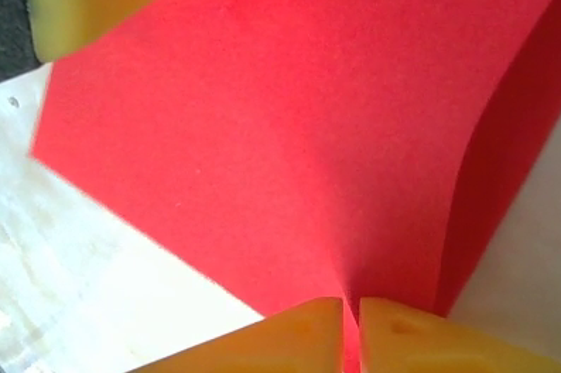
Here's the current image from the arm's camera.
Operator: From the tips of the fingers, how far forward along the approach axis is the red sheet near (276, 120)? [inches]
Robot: 0.7
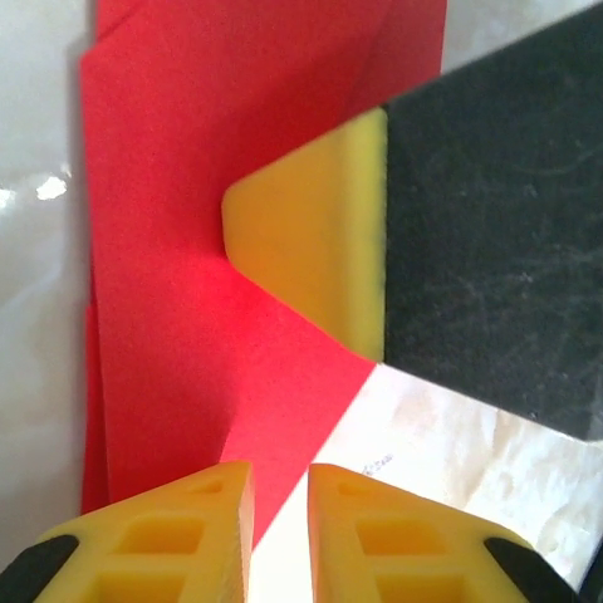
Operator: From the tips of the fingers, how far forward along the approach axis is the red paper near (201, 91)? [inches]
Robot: 1.1
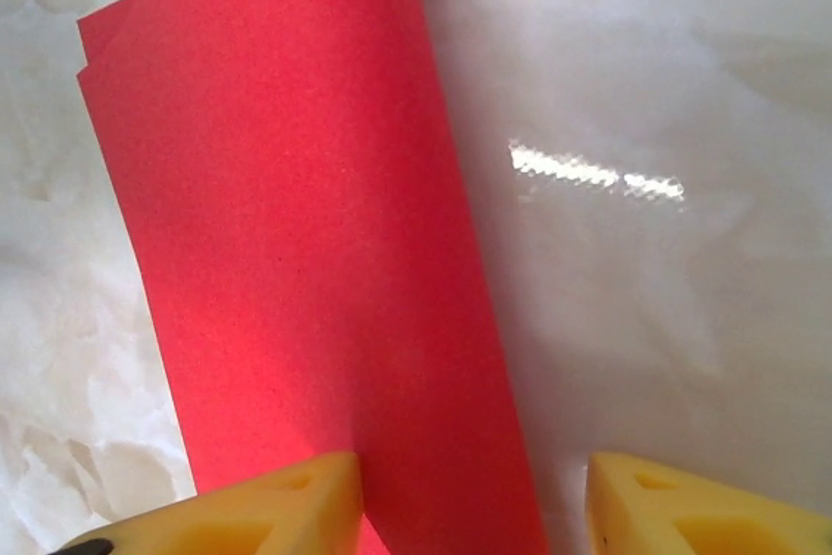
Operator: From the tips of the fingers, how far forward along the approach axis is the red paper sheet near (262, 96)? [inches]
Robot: 1.3
